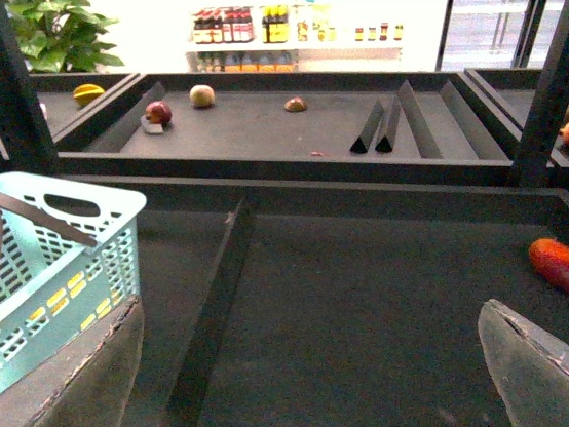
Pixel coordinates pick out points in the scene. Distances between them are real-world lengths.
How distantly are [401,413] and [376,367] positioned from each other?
0.068m

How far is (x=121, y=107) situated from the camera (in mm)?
1380

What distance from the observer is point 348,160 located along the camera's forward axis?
918mm

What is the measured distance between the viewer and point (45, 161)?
92.0 cm

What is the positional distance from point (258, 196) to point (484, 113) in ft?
2.473

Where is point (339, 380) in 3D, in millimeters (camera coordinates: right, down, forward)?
(73, 222, 540)

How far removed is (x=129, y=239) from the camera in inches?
20.83

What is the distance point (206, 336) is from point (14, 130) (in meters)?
0.662

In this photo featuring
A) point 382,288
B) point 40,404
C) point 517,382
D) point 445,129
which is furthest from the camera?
point 445,129

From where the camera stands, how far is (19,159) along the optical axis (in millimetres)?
897

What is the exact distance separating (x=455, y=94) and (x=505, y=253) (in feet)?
2.702

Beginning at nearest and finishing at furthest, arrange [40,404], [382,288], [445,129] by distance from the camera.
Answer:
1. [40,404]
2. [382,288]
3. [445,129]

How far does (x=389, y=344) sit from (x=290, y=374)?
0.500ft

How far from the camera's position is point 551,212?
2.570 ft

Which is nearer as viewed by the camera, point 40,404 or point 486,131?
point 40,404

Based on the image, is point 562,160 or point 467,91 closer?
point 562,160

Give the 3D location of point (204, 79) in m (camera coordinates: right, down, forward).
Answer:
(-0.317, -0.533, 1.630)

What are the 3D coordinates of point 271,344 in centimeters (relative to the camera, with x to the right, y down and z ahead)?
(-1.9, 19.0, 58.9)

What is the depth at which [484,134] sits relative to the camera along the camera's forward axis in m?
1.094

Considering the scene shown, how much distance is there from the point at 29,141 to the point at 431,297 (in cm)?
88.3

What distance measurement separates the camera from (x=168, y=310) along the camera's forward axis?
0.639 m

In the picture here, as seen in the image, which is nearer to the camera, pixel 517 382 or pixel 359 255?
pixel 517 382

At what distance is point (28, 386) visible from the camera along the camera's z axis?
0.068 metres
